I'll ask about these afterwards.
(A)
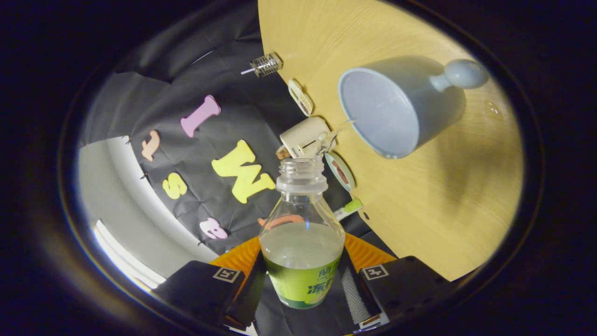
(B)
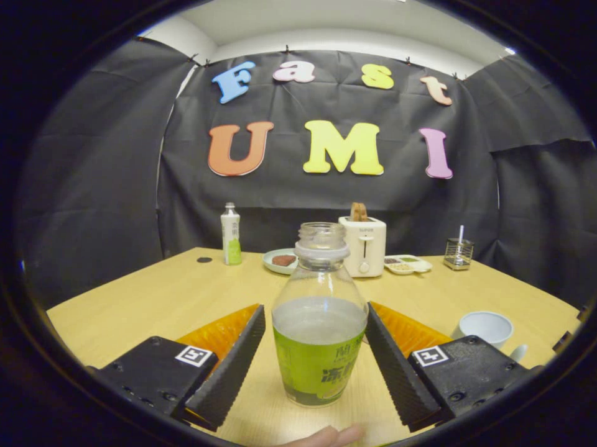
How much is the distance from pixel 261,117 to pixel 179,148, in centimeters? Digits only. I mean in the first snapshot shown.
62
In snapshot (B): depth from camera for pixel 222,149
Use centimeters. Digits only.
83
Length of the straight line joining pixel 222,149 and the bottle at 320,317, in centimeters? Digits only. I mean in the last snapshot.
94
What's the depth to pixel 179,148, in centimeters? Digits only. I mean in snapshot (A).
74
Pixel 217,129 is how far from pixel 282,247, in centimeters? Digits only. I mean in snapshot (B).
73
